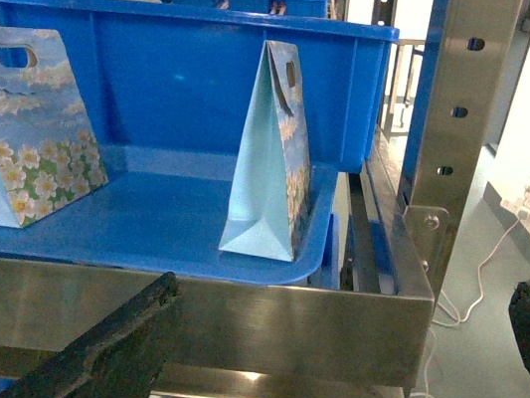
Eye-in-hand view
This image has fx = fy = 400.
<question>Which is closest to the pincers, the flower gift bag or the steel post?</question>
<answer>steel post</answer>
